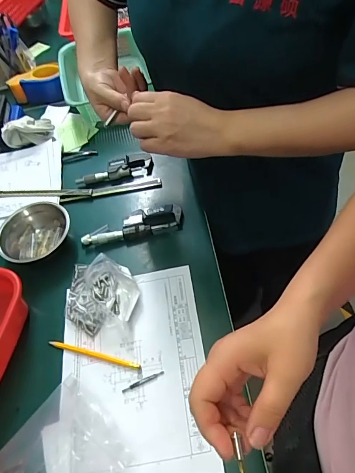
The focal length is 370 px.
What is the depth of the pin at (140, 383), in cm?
52.0
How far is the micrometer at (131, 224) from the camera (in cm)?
67.6
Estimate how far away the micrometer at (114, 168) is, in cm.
76.0
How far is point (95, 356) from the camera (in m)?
0.547
